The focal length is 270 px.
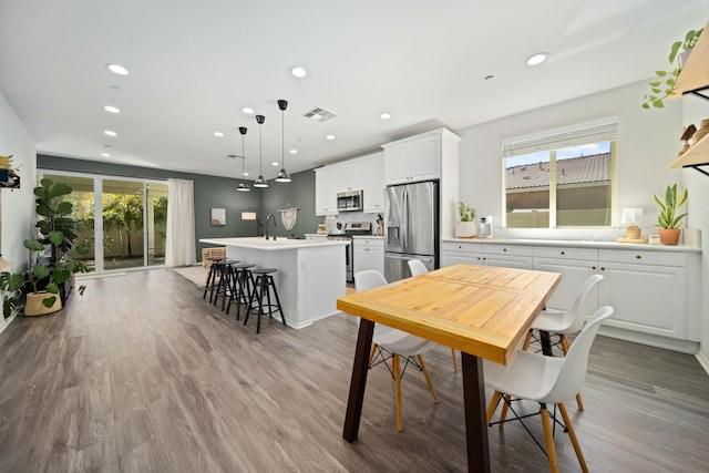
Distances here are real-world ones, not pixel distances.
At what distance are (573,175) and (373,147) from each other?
3.32 meters

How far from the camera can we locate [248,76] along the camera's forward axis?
2.77 meters

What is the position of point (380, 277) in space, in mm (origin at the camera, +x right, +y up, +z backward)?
(199, -313, -2062)

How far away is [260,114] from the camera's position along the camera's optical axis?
12.1 ft

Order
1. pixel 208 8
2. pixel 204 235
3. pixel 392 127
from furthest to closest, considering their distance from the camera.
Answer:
pixel 204 235
pixel 392 127
pixel 208 8

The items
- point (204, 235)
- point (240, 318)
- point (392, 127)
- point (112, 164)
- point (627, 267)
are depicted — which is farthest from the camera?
point (204, 235)

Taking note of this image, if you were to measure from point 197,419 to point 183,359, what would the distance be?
36.0 inches

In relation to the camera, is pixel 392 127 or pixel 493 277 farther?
pixel 392 127

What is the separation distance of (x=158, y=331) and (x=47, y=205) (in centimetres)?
273

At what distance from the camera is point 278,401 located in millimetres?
1830

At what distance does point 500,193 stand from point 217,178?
767cm

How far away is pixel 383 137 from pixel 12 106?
5.07 meters

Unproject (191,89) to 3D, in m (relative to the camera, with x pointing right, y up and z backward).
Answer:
(-1.83, 1.65, -3.03)

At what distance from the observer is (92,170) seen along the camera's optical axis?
6168 mm

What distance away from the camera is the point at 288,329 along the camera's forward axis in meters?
3.09

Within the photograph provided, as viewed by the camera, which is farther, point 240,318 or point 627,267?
point 240,318

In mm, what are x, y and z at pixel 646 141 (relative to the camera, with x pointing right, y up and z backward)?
(3186, 1040, -2951)

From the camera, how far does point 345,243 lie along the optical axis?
3.58 meters

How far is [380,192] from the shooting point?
519 cm

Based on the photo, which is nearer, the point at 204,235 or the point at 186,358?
the point at 186,358

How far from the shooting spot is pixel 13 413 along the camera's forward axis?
171 centimetres

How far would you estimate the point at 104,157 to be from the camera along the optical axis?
593 centimetres

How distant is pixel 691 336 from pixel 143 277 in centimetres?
846
